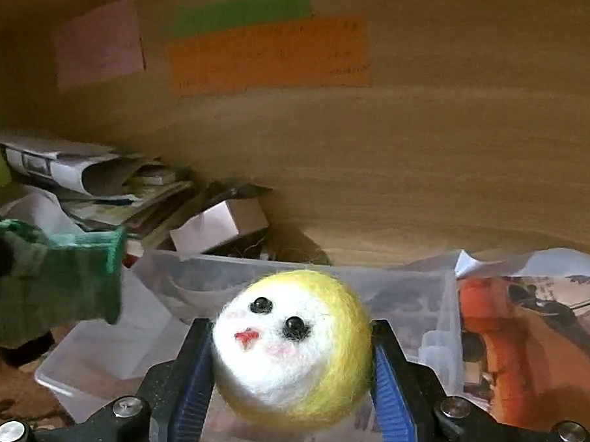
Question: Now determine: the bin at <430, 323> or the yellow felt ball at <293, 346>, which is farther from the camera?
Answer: The bin is further.

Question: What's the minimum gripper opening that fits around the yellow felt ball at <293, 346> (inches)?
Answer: 1.7 inches

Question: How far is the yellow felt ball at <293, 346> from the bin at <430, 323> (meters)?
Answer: It's about 0.239 meters.

